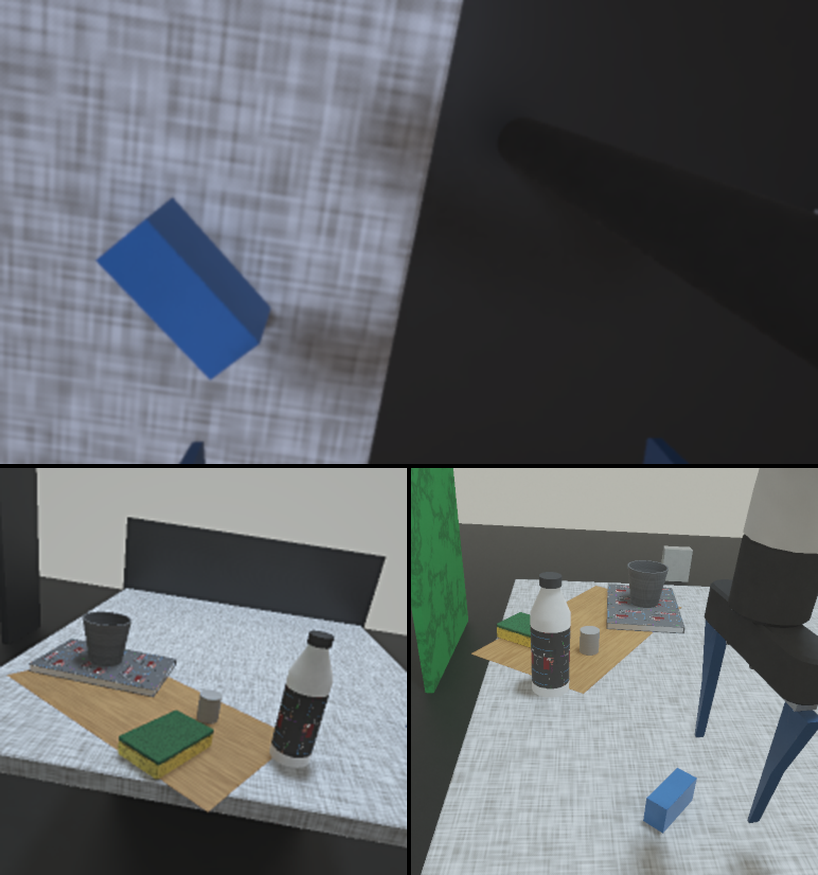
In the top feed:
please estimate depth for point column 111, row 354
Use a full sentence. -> The distance between the lens and point column 111, row 354 is 247 mm.
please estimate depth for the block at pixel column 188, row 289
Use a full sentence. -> The distance between the lens and the block at pixel column 188, row 289 is 207 mm.
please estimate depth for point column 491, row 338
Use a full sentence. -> The distance between the lens and point column 491, row 338 is 1219 mm.
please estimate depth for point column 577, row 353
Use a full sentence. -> The distance between the lens and point column 577, row 353 is 1247 mm.
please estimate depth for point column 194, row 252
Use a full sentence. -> The distance between the lens and point column 194, row 252 is 216 mm.
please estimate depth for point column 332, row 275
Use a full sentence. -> The distance between the lens and point column 332, row 275 is 247 mm.
